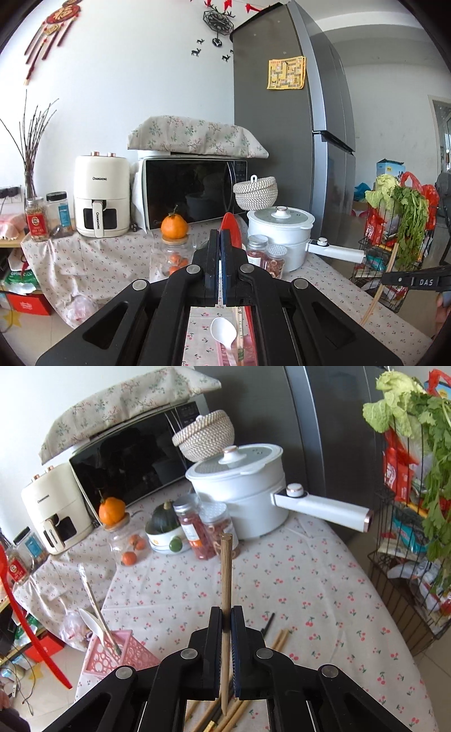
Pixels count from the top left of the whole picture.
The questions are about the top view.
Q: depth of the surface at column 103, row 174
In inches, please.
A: 19.2 inches or so.
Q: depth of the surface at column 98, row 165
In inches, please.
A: 18.7 inches or so.
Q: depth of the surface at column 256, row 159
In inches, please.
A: 37.1 inches or so.
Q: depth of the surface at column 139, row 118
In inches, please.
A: 30.1 inches or so.
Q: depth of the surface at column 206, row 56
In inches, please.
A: 36.6 inches or so.
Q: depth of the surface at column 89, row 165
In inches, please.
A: 18.1 inches or so.
